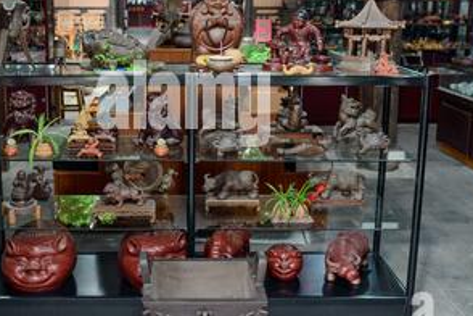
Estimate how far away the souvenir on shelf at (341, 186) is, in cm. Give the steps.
Endpoints: (312, 177), (364, 177)
Actual size ≈ 32.7 cm
Size in the image = 364 − 312 = 52 px
Focal length ≈ 620 px
Distance from the camera = focal length × actual size ÷ size in the image = 620 × 32.7 ÷ 52 = 389.9 cm
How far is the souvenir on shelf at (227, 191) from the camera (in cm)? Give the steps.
Endpoints: (203, 188), (259, 188)
Actual size ≈ 34.1 cm
Size in the image = 259 − 203 = 56 px
Distance from the camera = focal length × actual size ÷ size in the image = 620 × 34.1 ÷ 56 = 377.5 cm
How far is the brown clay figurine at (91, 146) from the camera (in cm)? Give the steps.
Endpoints: (77, 153), (103, 153)
Actual size ≈ 14.3 cm
Size in the image = 103 − 77 = 26 px
Distance from the camera = focal length × actual size ÷ size in the image = 620 × 14.3 ÷ 26 = 341.0 cm
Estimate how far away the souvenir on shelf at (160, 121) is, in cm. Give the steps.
Endpoints: (153, 92), (153, 144)
Actual size ≈ 29.9 cm
Size in the image = 144 − 92 = 52 px
Distance from the camera = focal length × actual size ÷ size in the image = 620 × 29.9 ÷ 52 = 356.5 cm
